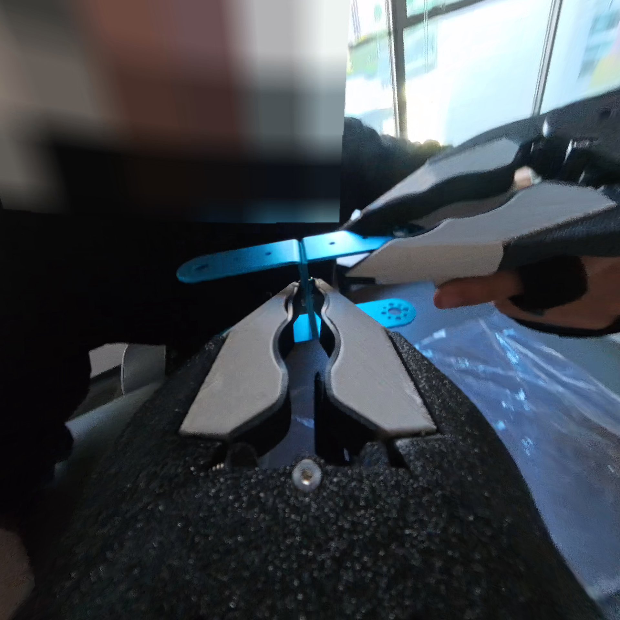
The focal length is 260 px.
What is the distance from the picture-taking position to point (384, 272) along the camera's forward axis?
4.82 inches

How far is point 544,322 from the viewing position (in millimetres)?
148

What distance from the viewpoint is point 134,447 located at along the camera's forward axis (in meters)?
0.060

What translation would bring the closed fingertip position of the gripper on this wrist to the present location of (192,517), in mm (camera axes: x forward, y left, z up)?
(-106, 20, -52)

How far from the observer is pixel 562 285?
11.1 centimetres

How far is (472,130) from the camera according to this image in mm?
1990

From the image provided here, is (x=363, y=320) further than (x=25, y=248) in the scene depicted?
No

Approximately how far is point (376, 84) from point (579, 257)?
219.5 cm

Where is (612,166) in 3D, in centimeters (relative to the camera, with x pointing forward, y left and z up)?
(10.3, -12.0, 5.7)

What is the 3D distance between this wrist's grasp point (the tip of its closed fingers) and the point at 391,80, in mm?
2198

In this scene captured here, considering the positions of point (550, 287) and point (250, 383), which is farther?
point (550, 287)

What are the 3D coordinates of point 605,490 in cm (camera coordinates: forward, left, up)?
(15.0, -17.1, -10.4)

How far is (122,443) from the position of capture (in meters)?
0.061

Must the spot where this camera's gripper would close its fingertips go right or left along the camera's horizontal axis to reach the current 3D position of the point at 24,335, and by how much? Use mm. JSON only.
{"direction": "left", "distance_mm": 249}

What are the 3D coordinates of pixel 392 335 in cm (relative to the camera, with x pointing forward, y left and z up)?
(9.4, -3.0, -0.9)

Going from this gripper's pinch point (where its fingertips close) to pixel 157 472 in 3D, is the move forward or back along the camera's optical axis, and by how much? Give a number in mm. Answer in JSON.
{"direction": "back", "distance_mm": 97}

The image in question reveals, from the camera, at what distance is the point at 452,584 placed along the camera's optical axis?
3.9 centimetres

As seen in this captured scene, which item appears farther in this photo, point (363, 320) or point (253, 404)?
point (363, 320)

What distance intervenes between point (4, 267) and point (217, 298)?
0.198 m

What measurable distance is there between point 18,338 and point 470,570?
0.330 metres

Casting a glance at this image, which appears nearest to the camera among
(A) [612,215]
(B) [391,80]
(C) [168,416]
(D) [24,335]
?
(C) [168,416]

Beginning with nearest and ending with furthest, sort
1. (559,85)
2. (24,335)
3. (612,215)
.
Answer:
(612,215) < (24,335) < (559,85)

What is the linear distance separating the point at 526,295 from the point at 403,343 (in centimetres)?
7.9

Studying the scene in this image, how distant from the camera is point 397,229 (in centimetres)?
14.4

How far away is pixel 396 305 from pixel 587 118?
4.81 inches

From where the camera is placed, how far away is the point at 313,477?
0.053m

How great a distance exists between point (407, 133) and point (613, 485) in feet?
7.413
